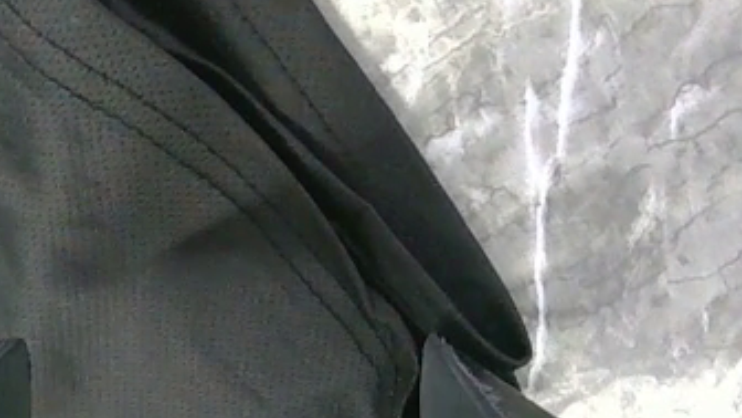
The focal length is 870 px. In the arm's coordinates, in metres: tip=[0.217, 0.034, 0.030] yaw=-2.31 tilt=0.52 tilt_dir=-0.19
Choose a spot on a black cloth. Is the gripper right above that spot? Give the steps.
Black cloth: at (93, 138)
Going straight down, the gripper lands at: (260, 301)
Error right in the image ≈ -0.033 m
Error up in the image ≈ 0.030 m
Image right, in the arm's axes = (cos(yaw), sin(yaw)) = (cos(-2.31), sin(-2.31)) = (-0.674, -0.739)
Image up, in the arm's axes = (-sin(yaw), cos(yaw)) = (0.739, -0.674)
Move = error right × image right + error up × image up = -0.033 × (-0.674, -0.739) + 0.030 × (0.739, -0.674) = (0.044, 0.004) m
New position = tip + move = (0.217, 0.034) + (0.044, 0.004) = (0.261, 0.038) m
Length of the move = √(0.044² + 0.004²) = 0.044 m
Lined up (within 0.02 m)? 0.044 ≥ 0.02, so no
